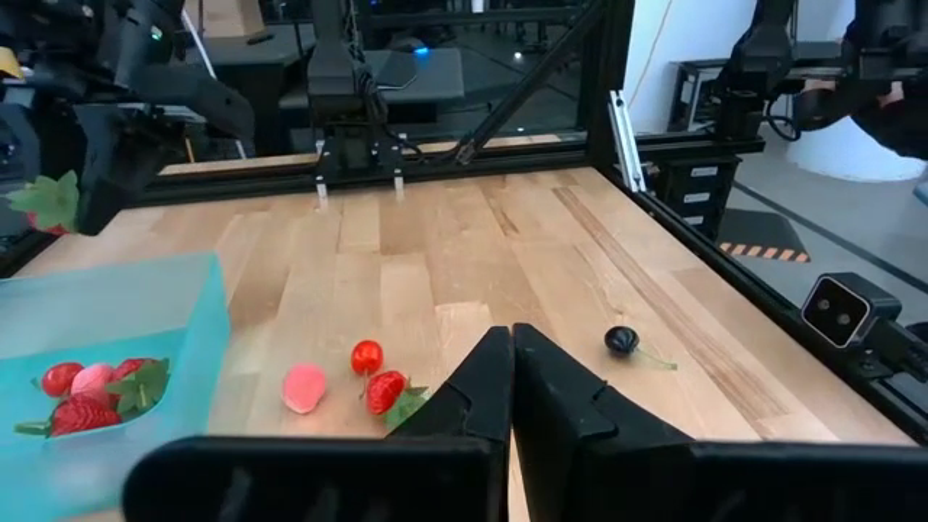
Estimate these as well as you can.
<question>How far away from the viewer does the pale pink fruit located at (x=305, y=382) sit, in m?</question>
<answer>Somewhere near 0.319m.</answer>
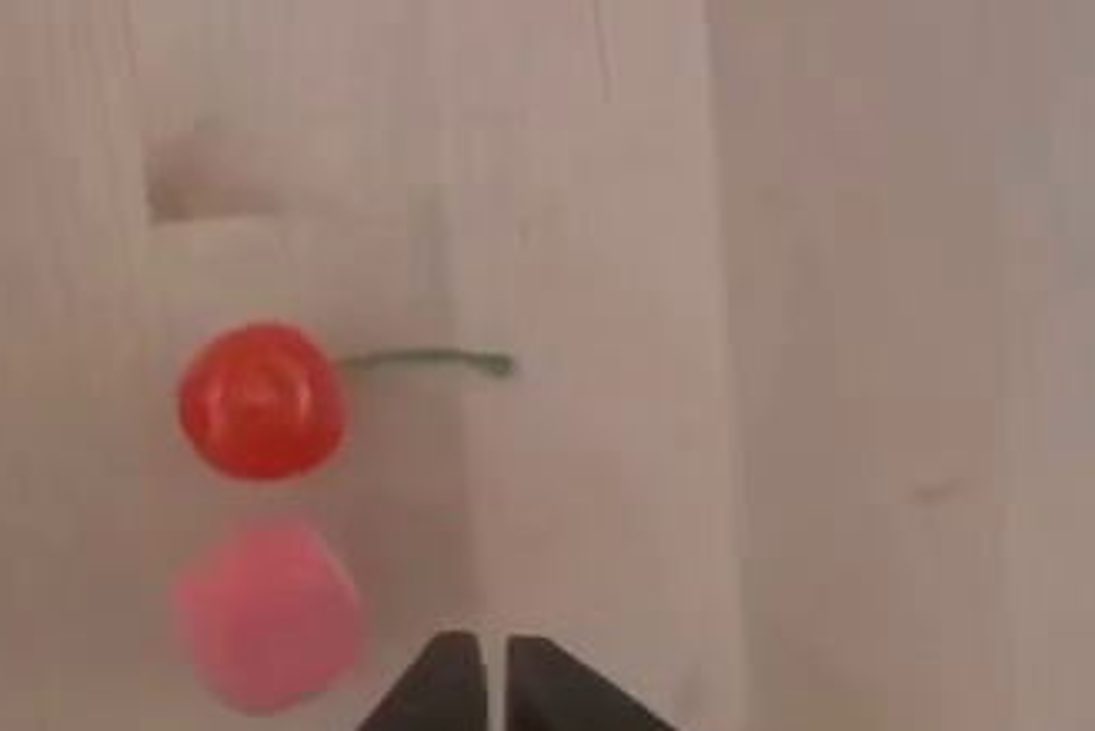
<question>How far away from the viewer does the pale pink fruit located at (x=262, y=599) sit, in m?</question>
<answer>Somewhere near 0.168m.</answer>
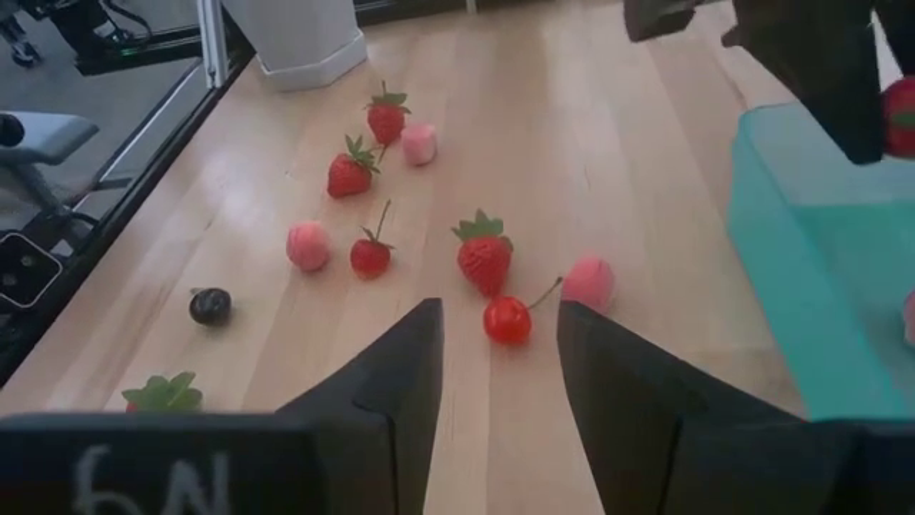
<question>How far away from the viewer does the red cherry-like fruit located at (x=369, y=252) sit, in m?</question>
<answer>Somewhere near 0.303m.</answer>
